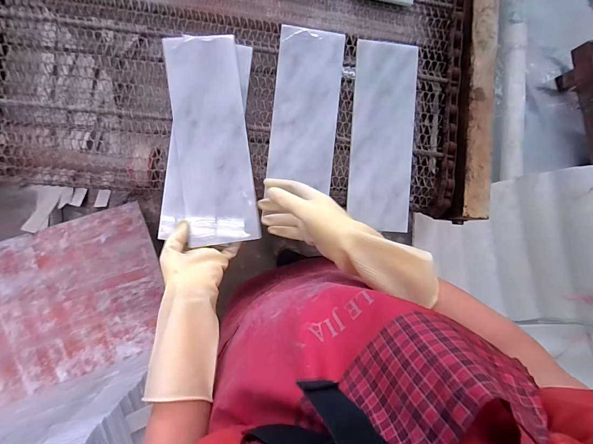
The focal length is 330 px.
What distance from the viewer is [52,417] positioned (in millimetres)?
746

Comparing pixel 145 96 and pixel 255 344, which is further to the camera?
pixel 145 96

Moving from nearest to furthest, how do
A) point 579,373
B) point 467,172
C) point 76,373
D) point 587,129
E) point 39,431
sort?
1. point 467,172
2. point 39,431
3. point 76,373
4. point 579,373
5. point 587,129

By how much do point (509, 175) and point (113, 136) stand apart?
5.323ft

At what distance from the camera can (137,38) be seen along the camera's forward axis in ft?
1.716

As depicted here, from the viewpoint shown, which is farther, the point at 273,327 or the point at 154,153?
the point at 154,153

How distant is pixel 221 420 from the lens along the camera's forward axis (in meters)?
0.332

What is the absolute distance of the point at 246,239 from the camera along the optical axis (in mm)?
515

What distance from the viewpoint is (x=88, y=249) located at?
1065 mm

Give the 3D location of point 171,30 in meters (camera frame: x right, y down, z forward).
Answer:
(-0.200, -0.307, 0.529)

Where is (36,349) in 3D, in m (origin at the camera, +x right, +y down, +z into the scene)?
(-0.803, 0.396, 1.019)

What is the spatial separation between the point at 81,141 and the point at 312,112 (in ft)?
1.198

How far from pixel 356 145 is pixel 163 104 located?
1.049ft

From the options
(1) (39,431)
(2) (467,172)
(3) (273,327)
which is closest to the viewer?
(3) (273,327)

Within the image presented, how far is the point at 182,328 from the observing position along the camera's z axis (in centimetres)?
39.7

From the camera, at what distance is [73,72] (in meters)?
0.513

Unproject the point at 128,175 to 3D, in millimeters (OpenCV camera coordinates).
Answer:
(-271, -74, 530)

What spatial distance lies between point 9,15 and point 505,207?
1.678m

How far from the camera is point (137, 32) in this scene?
523mm

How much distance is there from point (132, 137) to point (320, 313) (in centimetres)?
41.2

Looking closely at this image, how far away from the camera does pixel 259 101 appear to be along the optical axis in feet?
1.805

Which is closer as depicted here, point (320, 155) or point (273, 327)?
point (273, 327)

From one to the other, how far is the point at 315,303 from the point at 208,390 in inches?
7.10
